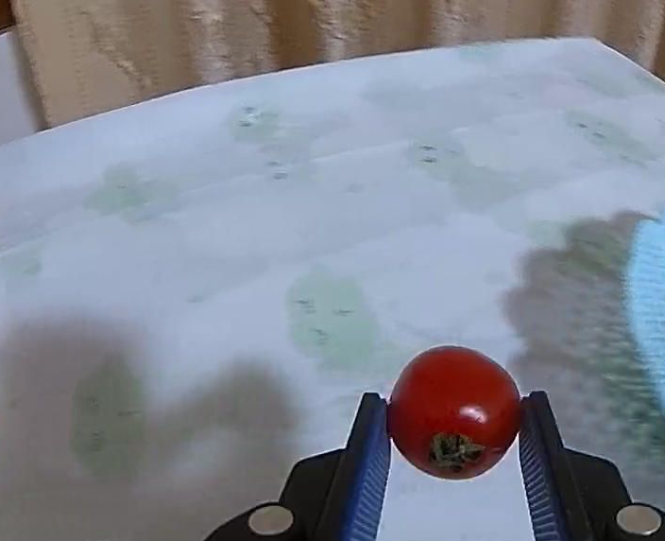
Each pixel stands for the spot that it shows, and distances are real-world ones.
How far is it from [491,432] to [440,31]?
0.665m

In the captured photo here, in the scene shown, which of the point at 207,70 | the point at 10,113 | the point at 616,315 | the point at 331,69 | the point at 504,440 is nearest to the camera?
the point at 504,440

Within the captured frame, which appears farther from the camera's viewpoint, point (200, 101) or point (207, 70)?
point (207, 70)

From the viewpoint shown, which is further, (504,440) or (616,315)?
(616,315)

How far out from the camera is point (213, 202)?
0.377 metres

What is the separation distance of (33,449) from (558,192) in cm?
34.7

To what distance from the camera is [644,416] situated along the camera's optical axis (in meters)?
0.233

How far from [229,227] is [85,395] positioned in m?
0.138

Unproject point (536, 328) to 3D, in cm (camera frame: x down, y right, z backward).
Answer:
(3.0, 10.2, -28.0)

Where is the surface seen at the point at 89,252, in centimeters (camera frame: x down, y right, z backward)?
(-1.1, -15.8, -35.3)

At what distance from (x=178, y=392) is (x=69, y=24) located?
1.707 ft

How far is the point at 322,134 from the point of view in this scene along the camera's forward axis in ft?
1.400

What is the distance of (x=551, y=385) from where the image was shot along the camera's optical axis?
254 millimetres

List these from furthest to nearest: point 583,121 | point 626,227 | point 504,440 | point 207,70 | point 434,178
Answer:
point 207,70 > point 583,121 > point 434,178 > point 626,227 > point 504,440

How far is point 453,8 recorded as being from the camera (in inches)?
25.62

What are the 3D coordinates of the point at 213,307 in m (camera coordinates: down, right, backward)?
(0.020, -0.065, -0.310)

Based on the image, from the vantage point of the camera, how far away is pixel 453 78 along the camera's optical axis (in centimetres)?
48.3

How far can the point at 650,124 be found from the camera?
1.382ft

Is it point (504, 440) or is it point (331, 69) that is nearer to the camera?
point (504, 440)

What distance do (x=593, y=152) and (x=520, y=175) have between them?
2.73 inches

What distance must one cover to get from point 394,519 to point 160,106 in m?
0.361

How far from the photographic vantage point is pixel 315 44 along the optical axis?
653 mm

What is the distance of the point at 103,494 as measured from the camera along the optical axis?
234 millimetres
